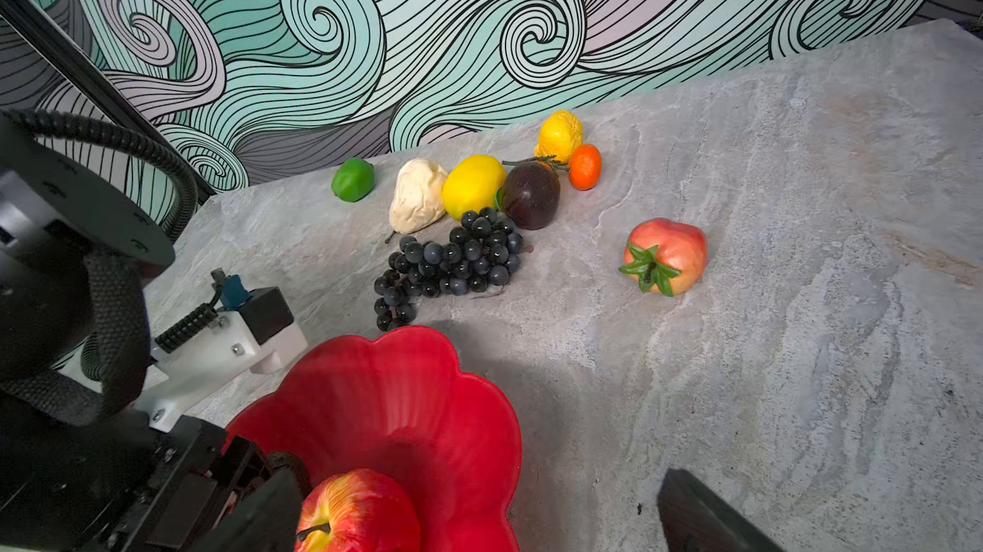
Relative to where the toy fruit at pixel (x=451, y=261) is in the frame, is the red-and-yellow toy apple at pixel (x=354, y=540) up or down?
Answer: down
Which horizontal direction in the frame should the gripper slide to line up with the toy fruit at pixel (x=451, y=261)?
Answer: left
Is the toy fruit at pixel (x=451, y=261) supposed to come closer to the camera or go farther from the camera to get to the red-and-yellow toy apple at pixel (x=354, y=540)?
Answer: closer
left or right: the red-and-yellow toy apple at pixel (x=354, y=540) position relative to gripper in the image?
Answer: left
